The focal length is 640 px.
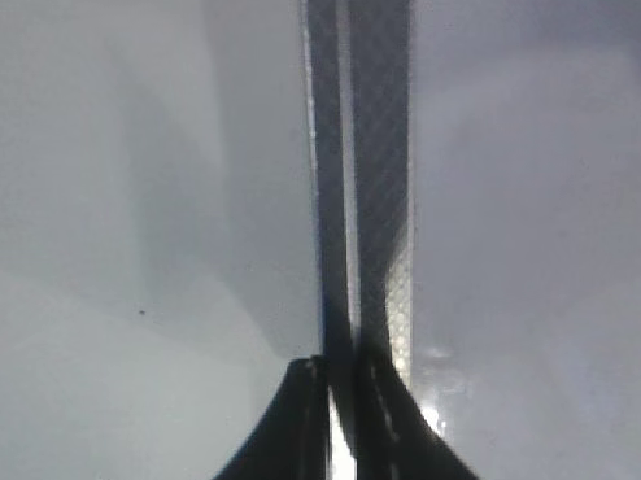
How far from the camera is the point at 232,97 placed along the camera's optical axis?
104 mm

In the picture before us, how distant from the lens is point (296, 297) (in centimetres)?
11.9

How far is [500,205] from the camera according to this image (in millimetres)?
108

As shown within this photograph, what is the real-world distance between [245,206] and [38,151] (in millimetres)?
35

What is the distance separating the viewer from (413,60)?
9.9 cm

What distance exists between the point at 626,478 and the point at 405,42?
10.1 cm

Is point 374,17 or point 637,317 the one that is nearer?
point 374,17

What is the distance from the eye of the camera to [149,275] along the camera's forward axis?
11.7cm

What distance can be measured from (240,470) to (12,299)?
0.063 metres

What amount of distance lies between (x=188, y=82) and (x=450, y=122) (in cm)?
4.3

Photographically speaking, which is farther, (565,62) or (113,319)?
(113,319)

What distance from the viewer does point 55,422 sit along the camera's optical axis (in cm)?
13.0

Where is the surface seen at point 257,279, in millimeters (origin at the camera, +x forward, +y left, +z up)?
(118, 12, -7)

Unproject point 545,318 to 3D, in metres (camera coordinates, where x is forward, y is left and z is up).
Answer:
(0.118, -0.042, -0.014)

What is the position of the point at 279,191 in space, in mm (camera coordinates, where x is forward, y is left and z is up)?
(110, 7, 8)

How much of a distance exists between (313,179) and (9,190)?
0.052m

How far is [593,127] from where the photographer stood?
0.103 m

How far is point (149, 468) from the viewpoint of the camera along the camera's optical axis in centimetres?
13.5

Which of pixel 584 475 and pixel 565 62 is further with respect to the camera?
pixel 584 475

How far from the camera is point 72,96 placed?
0.342 ft

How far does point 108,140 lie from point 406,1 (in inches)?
2.09
